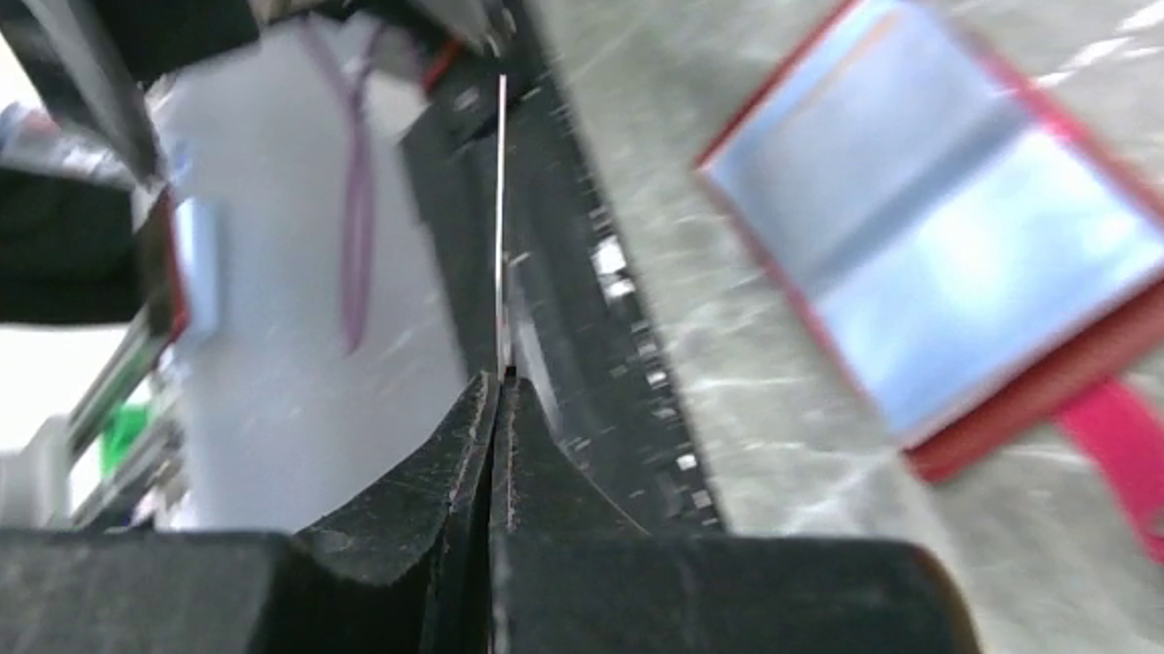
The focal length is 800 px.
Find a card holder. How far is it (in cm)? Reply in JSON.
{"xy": [942, 260], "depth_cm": 25.6}
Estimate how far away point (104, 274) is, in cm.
112.8
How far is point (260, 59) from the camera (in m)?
0.69
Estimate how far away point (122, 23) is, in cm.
21.0
